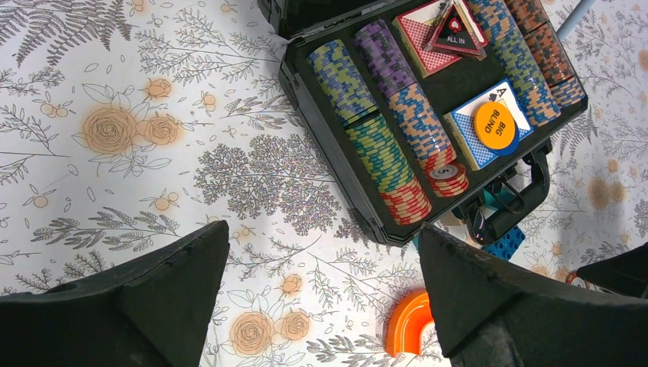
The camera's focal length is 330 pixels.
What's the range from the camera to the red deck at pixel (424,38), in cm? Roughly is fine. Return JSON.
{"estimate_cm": 32}
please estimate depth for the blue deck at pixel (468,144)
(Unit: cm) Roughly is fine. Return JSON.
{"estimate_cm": 32}
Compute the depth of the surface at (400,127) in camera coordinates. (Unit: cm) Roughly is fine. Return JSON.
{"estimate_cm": 31}
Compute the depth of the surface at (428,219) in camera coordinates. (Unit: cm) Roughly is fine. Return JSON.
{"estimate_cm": 31}
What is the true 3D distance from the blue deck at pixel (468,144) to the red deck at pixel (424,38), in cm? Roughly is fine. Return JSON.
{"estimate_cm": 11}
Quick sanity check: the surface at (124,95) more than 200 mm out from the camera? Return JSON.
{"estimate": true}
